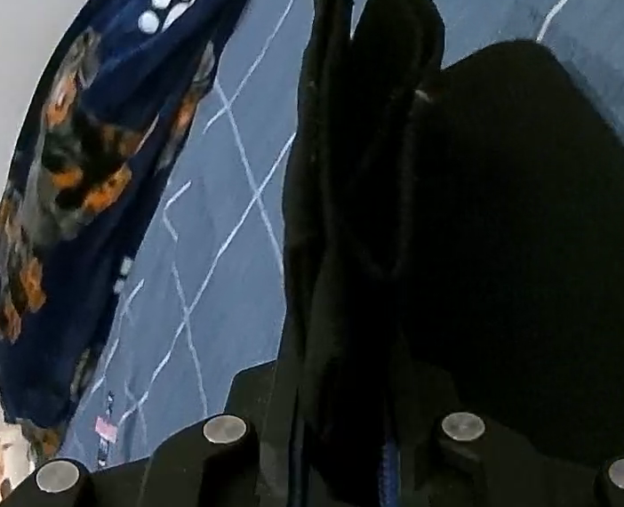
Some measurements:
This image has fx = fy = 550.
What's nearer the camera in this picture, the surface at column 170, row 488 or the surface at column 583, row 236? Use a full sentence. In this photo, of the surface at column 170, row 488 and the surface at column 583, row 236, the one closer to the camera is the surface at column 170, row 488.
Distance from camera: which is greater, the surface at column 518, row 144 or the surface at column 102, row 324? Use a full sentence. Comparing how far the surface at column 518, row 144 and the surface at column 102, row 324 are from the camera, the farther is the surface at column 102, row 324.
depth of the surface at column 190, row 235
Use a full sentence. The surface at column 190, row 235 has a depth from the camera of 17.8 inches.
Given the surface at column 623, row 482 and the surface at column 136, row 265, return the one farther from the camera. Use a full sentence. Between the surface at column 136, row 265 and the surface at column 623, row 482, the one that lies farther from the camera is the surface at column 136, row 265.
